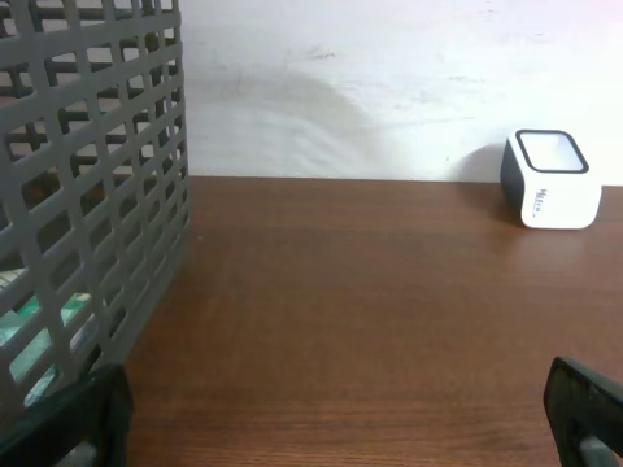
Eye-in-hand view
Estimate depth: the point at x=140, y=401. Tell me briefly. Looks like 30.5 cm.
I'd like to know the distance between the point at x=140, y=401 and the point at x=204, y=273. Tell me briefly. ~15.5 cm
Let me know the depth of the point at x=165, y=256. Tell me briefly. Approximately 36.3 cm.
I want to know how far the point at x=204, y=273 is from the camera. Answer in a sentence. It's roughly 43.8 cm from the lens.
